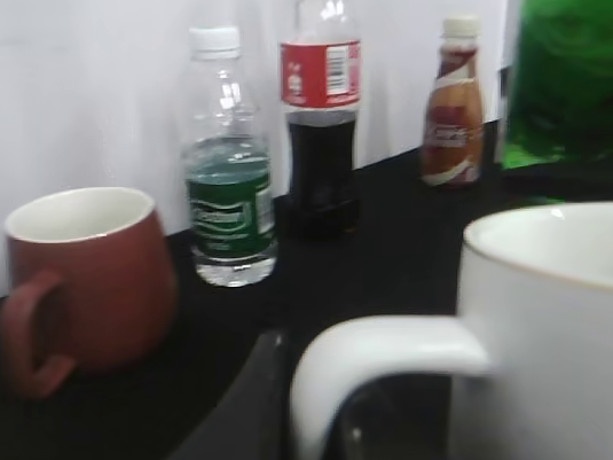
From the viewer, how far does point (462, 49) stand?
0.248m

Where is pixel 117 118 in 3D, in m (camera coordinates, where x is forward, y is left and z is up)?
(0.233, 0.079, 0.046)

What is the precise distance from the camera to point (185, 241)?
0.251m

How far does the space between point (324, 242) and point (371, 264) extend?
27 mm

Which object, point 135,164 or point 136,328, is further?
point 135,164

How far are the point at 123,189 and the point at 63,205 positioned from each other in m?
0.020

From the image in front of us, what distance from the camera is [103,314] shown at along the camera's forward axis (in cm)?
16.2

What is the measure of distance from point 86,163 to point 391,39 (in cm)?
18.2

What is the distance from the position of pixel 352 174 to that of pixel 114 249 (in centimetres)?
11.2

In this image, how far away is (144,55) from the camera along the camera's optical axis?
9.20 inches

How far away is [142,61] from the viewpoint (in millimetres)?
234

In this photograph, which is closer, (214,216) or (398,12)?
(214,216)

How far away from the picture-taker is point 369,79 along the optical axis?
31.3cm

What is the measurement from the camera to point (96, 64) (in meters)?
0.222

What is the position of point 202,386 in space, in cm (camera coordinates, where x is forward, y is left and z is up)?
(16.3, 3.0, -4.5)

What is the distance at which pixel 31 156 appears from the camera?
0.215 metres

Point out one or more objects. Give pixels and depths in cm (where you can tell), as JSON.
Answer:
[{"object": "handle", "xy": [376, 363]}, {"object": "small brown drink bottle", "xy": [453, 104], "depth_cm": 25.8}, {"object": "small clear water bottle", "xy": [227, 186]}]
